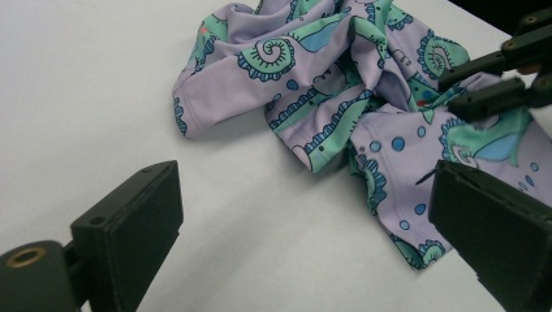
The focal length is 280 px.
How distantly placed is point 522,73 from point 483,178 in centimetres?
18.1

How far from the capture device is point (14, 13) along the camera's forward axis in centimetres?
20.3

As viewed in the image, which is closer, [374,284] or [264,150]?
[374,284]

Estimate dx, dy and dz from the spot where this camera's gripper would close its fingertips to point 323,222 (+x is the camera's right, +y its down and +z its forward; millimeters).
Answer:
(18, 31, 50)

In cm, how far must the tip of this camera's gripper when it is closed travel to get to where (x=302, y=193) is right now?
6.0

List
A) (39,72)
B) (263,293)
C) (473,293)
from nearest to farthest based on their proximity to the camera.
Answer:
(263,293) < (473,293) < (39,72)

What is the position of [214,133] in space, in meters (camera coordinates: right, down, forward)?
(-0.040, -0.015, 0.183)

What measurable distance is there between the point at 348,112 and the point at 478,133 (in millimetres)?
89

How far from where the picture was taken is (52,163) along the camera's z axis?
148mm

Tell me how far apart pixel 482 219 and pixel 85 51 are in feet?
0.80

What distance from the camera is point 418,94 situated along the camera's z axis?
0.20 meters

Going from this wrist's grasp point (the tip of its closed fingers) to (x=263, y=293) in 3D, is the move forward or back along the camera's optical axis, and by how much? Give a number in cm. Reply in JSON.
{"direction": "forward", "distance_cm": 2.2}

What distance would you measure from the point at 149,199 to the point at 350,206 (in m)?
0.13

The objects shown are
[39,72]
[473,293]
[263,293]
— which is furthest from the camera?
[39,72]

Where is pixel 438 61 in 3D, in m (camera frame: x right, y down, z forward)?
(0.118, -0.069, 0.204)

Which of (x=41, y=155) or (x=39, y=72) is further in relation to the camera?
(x=39, y=72)

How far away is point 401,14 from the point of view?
202 millimetres

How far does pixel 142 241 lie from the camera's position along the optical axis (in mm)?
71

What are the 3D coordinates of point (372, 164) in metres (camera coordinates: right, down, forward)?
(0.056, 0.005, 0.164)

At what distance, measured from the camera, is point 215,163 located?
17.0 cm

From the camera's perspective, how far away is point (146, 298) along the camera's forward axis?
0.12 m

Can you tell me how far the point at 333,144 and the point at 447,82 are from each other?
0.10 metres

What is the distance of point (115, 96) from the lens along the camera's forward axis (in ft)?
0.59

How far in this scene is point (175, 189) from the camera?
0.293 ft

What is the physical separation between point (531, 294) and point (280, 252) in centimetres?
10.4

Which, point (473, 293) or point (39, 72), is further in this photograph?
point (39, 72)

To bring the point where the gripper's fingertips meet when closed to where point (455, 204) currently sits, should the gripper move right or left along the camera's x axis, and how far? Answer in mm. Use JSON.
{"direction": "right", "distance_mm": 42}
